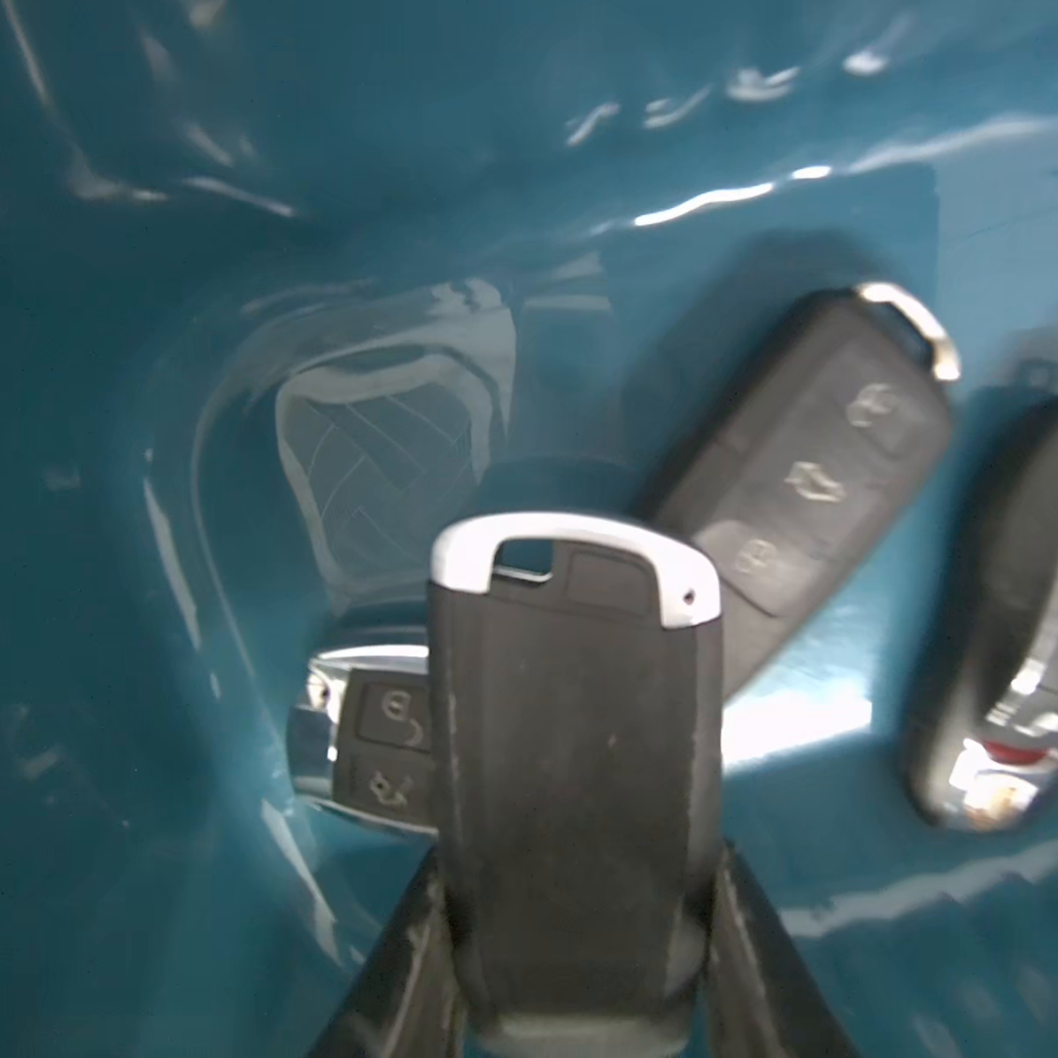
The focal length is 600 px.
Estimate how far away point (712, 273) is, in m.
0.091
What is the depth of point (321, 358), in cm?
9.1
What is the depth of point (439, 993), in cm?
6.4
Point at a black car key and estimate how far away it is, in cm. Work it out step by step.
Pixel: (819, 454)
Edge pixels: (719, 419), (879, 541)
Apparent size = √((879 − 719)² + (541 − 419)²) = 201 px
Actual size ≈ 2.8 cm
Depth = focal length × actual size / apparent size = 600 × 2.8 / 201 = 8.4 cm
